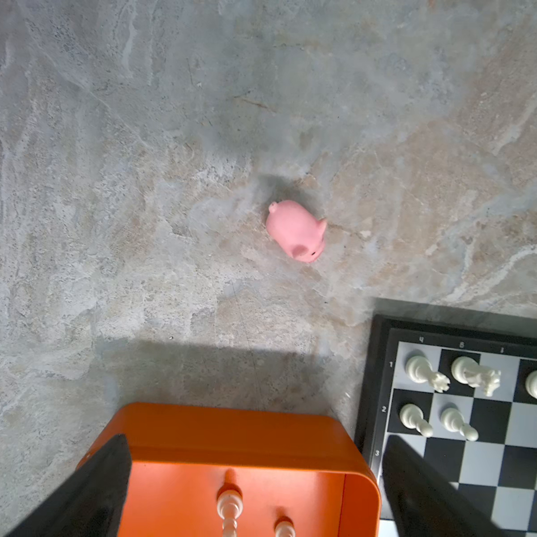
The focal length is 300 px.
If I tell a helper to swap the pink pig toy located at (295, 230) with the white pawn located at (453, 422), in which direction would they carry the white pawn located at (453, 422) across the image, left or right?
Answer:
left
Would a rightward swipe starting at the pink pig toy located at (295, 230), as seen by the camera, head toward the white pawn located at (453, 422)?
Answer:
yes
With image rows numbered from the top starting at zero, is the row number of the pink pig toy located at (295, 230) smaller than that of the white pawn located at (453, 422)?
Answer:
yes
